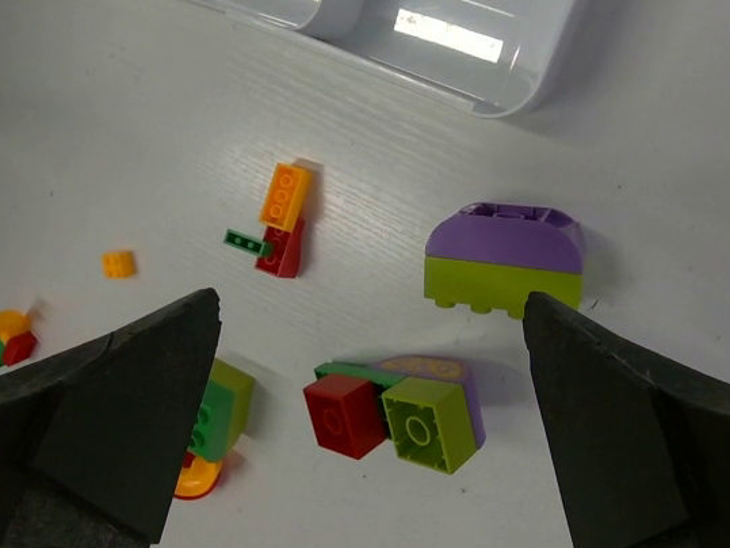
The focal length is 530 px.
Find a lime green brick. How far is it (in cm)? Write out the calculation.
Position in the image: (427, 411)
Endpoints: (419, 379), (439, 469)
Size in the image = sqrt((439 - 419)**2 + (469 - 379)**2) = 92 px
Actual size ~ 3.8 cm
Distance from the camera = focal length * actual size / size in the image = 530 * 3.8 / 92 = 21.9 cm
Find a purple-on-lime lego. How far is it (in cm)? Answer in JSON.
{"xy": [490, 232], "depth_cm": 21.4}
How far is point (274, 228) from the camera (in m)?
0.277
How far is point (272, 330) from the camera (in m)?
0.308
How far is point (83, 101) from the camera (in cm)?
32.7
